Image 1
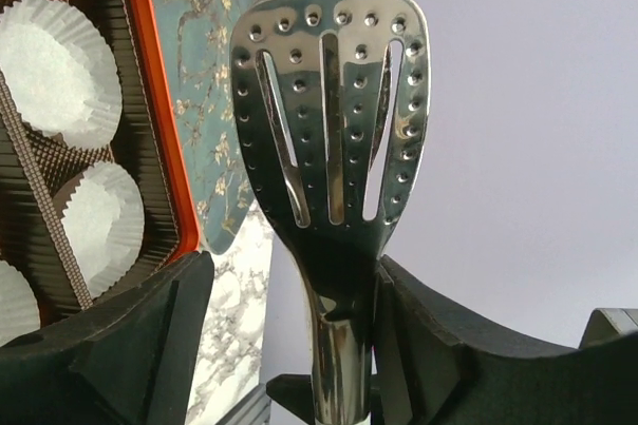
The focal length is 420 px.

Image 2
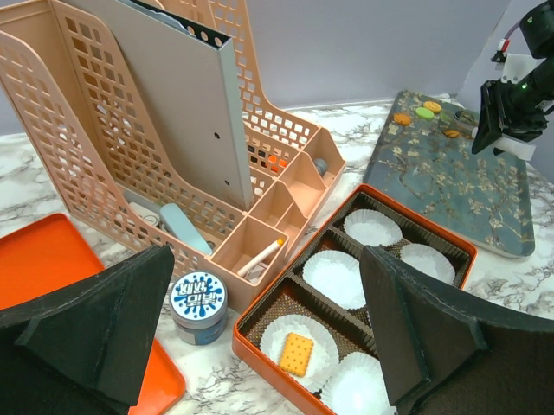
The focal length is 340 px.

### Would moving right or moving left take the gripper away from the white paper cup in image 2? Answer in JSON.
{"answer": "left"}

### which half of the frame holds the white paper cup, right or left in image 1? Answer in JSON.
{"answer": "left"}

